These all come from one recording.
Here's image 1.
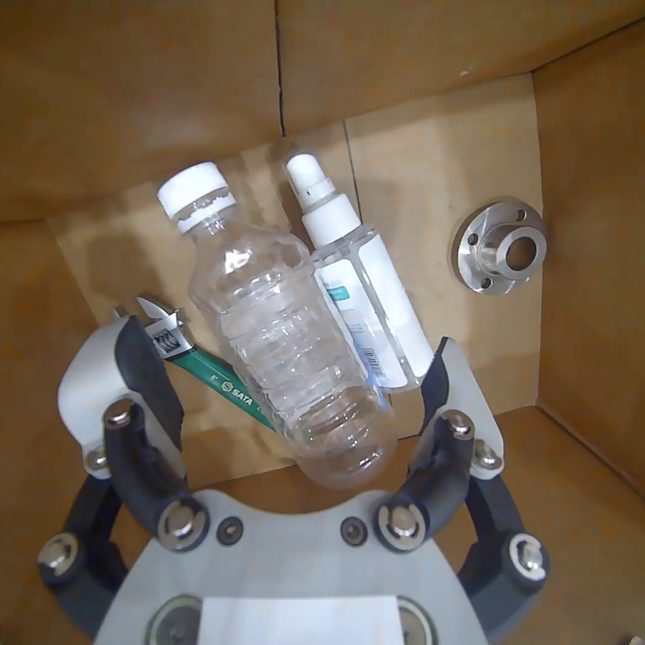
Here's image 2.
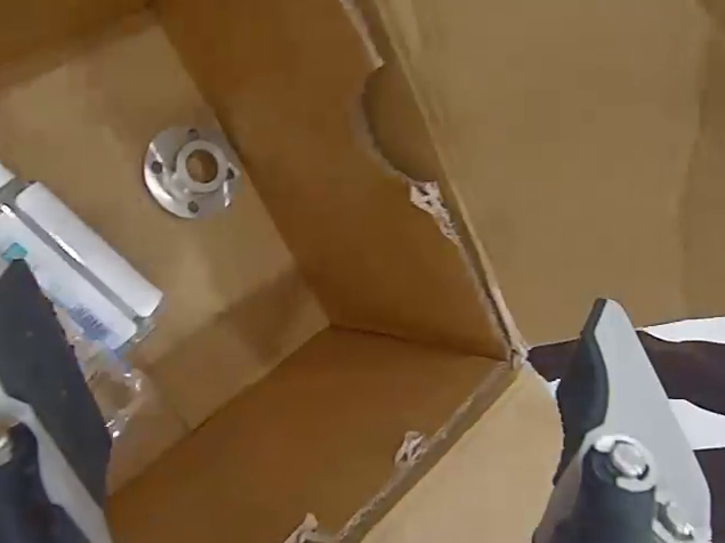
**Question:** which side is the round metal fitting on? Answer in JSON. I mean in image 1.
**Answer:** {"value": "right"}

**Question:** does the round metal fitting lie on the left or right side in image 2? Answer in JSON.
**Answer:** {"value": "left"}

